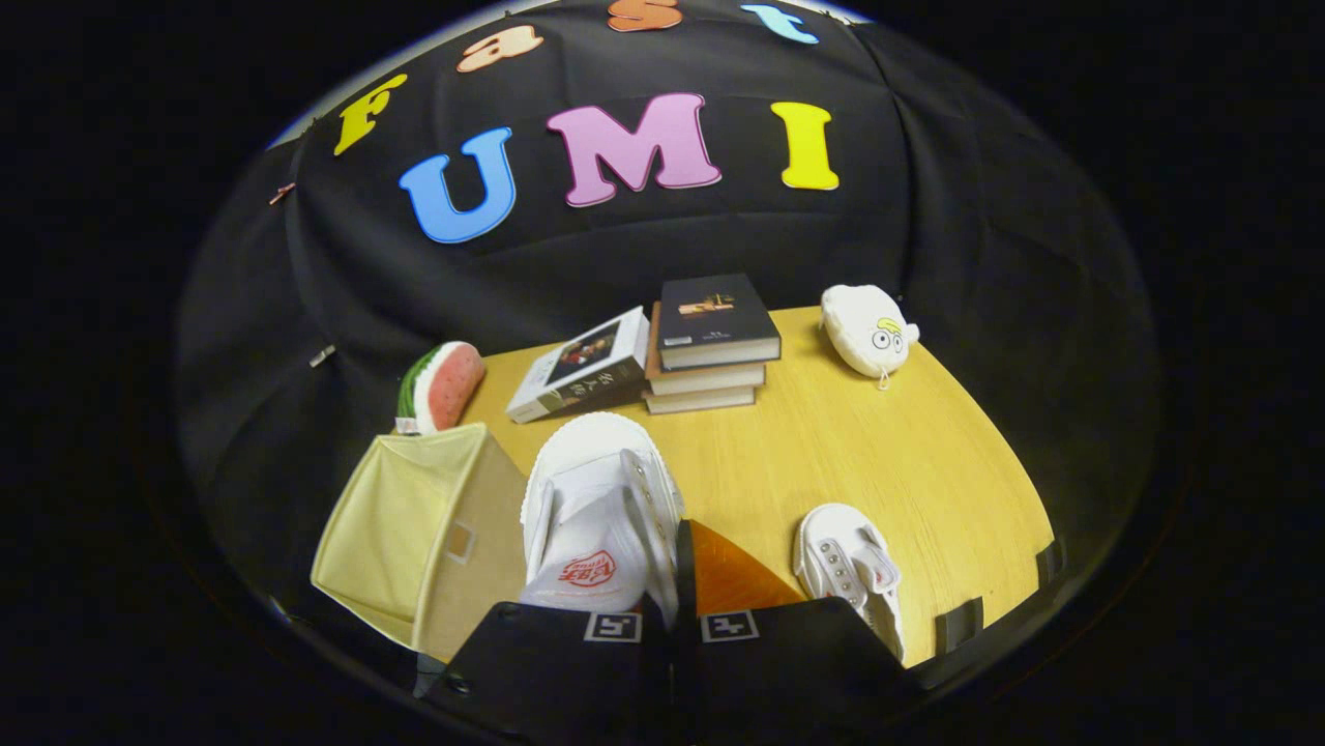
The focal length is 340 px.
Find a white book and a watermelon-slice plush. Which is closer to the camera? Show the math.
White book: pixel (725, 397), depth ≈ 49.6 cm
Watermelon-slice plush: pixel (439, 384), depth ≈ 55.6 cm
Compare the depths: 49.6 < 55.6
Closer to the camera: white book
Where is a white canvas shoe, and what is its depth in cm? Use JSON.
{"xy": [844, 566], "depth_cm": 21.7}
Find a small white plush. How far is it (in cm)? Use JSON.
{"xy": [872, 335], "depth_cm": 46.1}
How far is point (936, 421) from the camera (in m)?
0.39
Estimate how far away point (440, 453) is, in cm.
30.9
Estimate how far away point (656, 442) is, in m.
0.47
